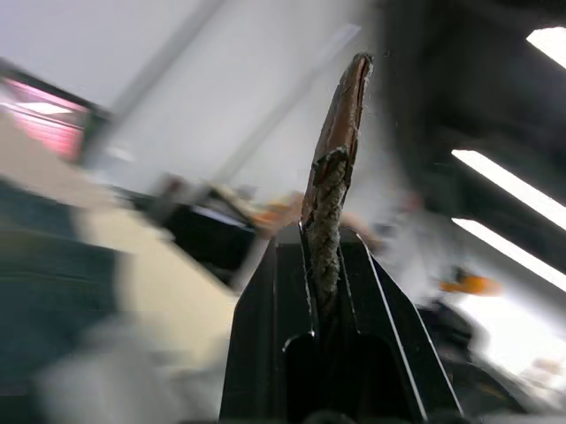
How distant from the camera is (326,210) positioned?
68 mm

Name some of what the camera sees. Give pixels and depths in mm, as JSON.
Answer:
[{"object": "braided belt", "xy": [335, 169], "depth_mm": 66}]

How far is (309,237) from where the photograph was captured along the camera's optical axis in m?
0.072

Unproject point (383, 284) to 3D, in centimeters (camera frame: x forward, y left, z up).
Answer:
(6.5, -1.9, -1.4)

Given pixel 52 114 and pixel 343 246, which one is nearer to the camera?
pixel 343 246

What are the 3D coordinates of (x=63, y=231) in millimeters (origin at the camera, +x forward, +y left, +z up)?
(411, 264, -24)

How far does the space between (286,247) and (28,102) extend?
101.5 cm

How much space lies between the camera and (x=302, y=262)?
67 millimetres

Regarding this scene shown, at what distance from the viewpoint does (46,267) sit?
320mm

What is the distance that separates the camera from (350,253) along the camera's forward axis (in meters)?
0.070

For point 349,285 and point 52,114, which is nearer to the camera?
point 349,285

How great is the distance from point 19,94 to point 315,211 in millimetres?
989

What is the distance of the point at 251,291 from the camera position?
0.065 m

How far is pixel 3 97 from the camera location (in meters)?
0.753

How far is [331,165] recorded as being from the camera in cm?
6.6
